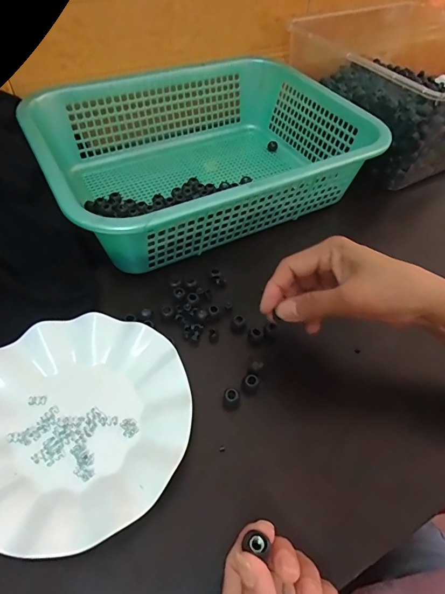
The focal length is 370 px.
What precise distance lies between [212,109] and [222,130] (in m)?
0.04

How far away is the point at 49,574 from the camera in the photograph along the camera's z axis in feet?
0.84

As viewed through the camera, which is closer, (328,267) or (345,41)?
(328,267)

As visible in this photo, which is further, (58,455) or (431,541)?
(431,541)

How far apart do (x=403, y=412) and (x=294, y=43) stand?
539mm

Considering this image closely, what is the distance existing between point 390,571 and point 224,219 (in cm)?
41.7

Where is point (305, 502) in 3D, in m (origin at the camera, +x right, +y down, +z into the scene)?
(0.064, 0.158, 0.288)

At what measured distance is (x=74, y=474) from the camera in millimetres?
285

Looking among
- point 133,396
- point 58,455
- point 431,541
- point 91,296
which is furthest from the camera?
point 431,541

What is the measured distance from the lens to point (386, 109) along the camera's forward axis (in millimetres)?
483

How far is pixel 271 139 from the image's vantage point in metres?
0.59

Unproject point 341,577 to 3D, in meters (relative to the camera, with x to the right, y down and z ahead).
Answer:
(0.083, 0.196, 0.261)

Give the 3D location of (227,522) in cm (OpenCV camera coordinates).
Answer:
(0.3, 16.7, 27.8)

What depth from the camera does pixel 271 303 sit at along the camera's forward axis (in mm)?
314

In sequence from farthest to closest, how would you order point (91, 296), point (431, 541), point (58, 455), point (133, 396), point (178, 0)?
1. point (178, 0)
2. point (431, 541)
3. point (91, 296)
4. point (133, 396)
5. point (58, 455)

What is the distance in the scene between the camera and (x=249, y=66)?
0.56m

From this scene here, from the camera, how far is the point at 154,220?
0.33 meters

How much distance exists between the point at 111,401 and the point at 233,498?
12.8 centimetres

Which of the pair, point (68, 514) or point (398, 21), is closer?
point (68, 514)

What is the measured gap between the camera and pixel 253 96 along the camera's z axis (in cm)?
59.3

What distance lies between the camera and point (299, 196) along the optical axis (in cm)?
44.3

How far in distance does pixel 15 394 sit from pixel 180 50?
0.50m

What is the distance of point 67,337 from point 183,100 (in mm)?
399
